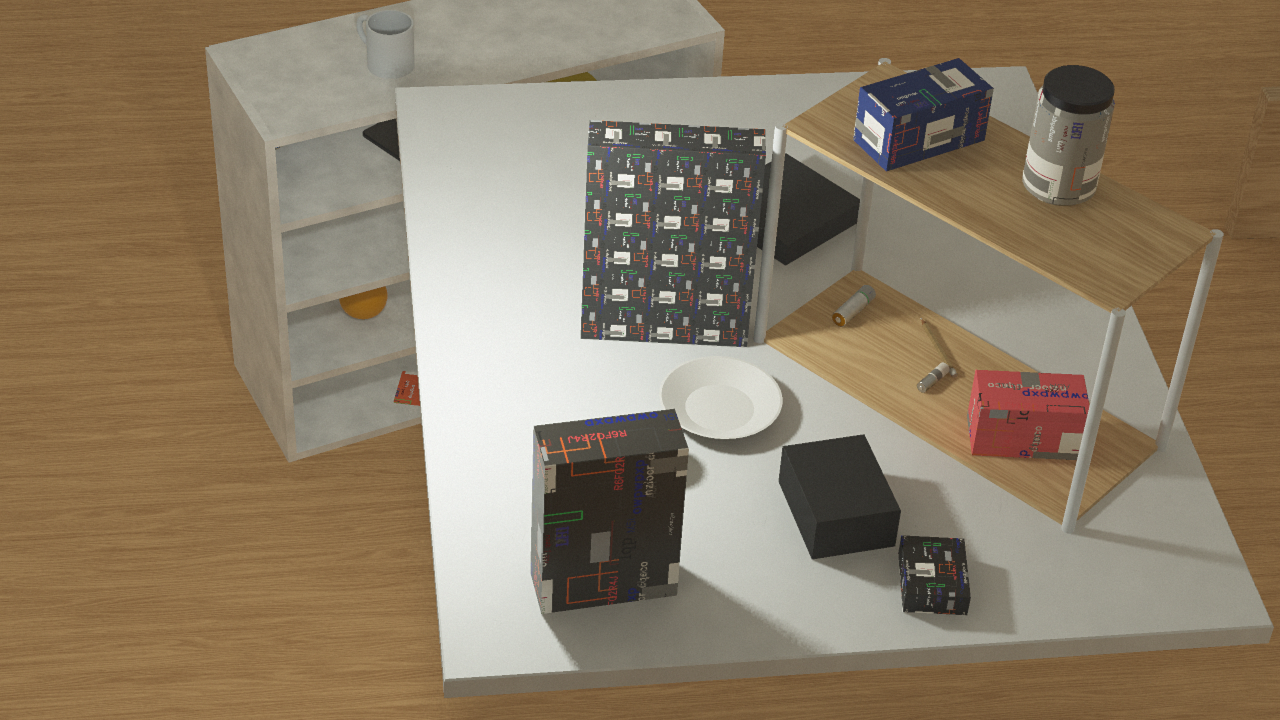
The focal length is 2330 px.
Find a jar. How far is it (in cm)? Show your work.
Location: (1069, 135)
Edges: (1055, 204), (1083, 66)
Size in the image = √((1083 - 1055)² + (204 - 66)²) = 141 px
Physical size ≈ 15.2 cm
Distance from the camera = focal length · physical size / size in the image = 2330 · 15.2 / 141 = 251.2 cm
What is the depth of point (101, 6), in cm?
505.9
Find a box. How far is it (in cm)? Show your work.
Location: (671, 232)
Edges: (584, 229), (757, 238)
Size in the image = √((757 - 584)² + (238 - 229)²) = 173 px
Physical size ≈ 20.3 cm
Distance from the camera = focal length · physical size / size in the image = 2330 · 20.3 / 173 = 273.4 cm
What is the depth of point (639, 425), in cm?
240.8
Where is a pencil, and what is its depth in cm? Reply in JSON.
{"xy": [939, 348], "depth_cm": 284.2}
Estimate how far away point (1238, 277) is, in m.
4.522
